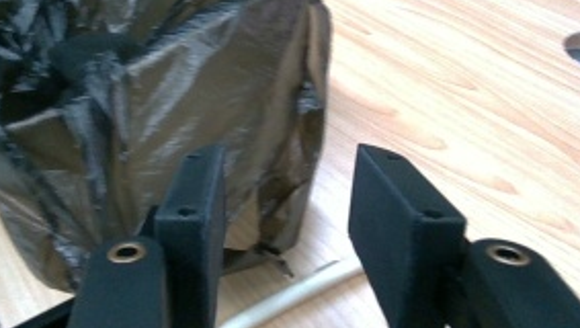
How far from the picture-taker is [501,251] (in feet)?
0.25

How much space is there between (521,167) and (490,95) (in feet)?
0.22

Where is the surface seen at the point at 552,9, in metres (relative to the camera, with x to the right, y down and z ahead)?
(0.224, -0.134, 0.406)

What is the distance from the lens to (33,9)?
8.64 inches

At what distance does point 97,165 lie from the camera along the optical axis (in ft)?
0.50

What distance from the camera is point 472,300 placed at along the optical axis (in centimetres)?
7.2

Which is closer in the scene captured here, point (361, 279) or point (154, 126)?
point (154, 126)

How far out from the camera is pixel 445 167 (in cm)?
30.1

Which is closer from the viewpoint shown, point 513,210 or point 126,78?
point 126,78

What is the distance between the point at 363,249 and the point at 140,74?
98 millimetres

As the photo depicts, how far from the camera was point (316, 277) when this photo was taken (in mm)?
249

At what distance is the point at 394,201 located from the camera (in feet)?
0.28

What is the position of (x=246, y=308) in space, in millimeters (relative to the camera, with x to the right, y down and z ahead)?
(-23, 77, 236)

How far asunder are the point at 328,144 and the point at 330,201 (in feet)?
0.15

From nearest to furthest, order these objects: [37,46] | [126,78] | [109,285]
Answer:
[109,285] → [126,78] → [37,46]

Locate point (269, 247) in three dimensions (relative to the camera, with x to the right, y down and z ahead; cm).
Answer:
(-1.2, 4.5, 24.2)

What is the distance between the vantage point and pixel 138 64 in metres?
0.15

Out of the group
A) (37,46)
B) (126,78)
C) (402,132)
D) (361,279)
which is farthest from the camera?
(402,132)

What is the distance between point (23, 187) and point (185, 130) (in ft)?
0.20

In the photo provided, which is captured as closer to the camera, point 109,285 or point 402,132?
point 109,285

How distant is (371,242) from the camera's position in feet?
0.32

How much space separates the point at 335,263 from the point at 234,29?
0.15 m

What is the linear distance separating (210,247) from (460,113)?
28.9cm
